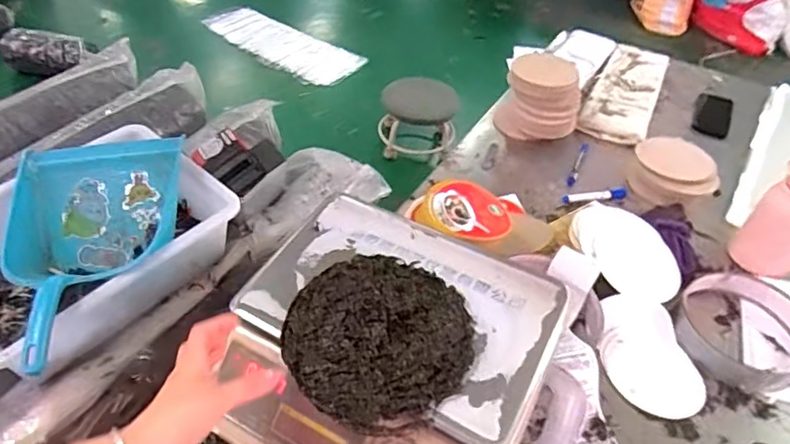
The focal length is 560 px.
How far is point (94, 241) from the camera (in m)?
0.68
